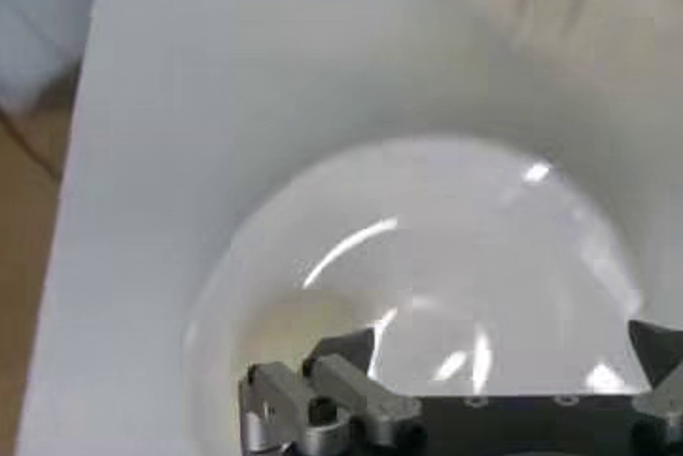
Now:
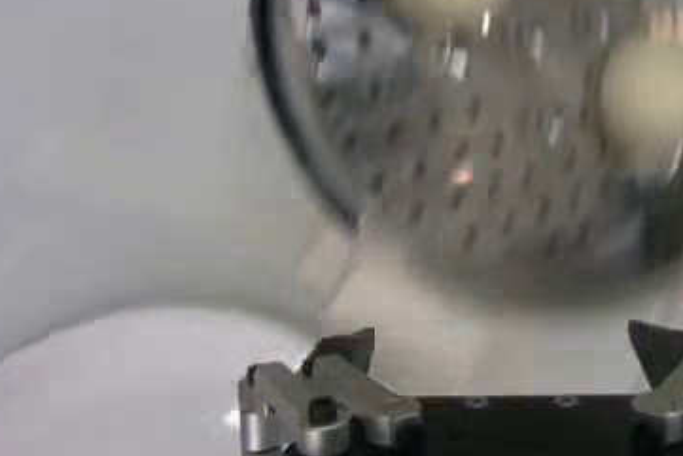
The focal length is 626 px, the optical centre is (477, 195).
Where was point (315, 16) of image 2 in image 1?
out of view
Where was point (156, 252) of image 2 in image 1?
[353, 101]
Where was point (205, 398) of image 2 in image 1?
[435, 235]
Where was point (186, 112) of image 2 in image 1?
out of view
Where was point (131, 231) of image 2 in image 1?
[326, 85]
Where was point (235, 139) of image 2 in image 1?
out of view
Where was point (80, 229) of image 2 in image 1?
[280, 92]
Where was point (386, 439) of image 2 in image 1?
on the gripper
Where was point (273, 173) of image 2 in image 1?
out of view
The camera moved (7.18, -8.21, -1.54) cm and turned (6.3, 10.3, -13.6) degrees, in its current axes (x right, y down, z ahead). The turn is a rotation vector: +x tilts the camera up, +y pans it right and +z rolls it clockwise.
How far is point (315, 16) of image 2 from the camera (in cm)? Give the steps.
In image 1: out of view, so can't triangulate
Estimated depth ≈ 30.9 cm
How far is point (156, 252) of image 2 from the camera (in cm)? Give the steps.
In image 1: (353, 101)
Lens distortion: small
Without the rotation = (353, 101) rotated by (-6.3, -10.3, 13.6) degrees = (253, 126)
Shift in y = 126 − 252 = -126 px
Pixels from centre = 126 − 195 = -69 px
Depth = (focal length × move down − pixels from centre × move ahead) ÷ shift = (626 × (-8.21) − (-69) × (-1.54)) ÷ (-126) = (-5139.46 − 106.26) ÷ (-126) = -5245.72 ÷ (-126) = 41.6 cm
